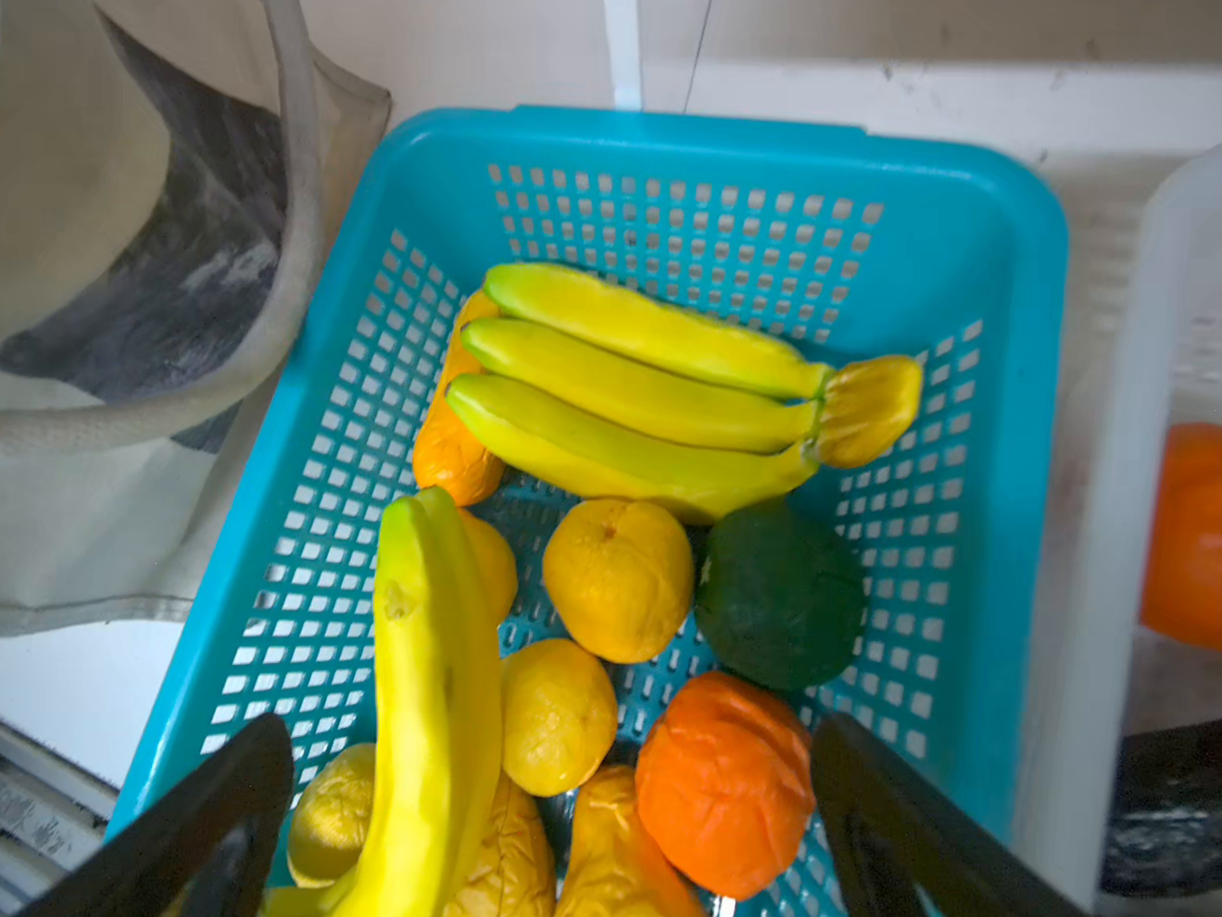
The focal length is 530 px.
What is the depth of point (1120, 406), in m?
0.15
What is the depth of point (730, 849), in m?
0.18
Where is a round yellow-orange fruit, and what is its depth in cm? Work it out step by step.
Location: (616, 566)
Endpoints: (543, 574), (692, 588)
Size in the image = √((692 - 543)² + (588 - 574)²) = 150 px
Actual size ≈ 6.3 cm
Distance from the camera = focal length × actual size / size in the image = 530 × 6.3 / 150 = 22.3 cm
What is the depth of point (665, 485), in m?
0.24
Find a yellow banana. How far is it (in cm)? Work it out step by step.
Location: (679, 409)
Endpoints: (625, 426), (642, 364)
Size in the image = √((642 - 625)² + (426 - 364)²) = 64 px
Actual size ≈ 2.9 cm
Distance from the camera = focal length × actual size / size in the image = 530 × 2.9 / 64 = 24.0 cm
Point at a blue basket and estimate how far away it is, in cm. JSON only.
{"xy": [847, 242], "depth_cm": 21.1}
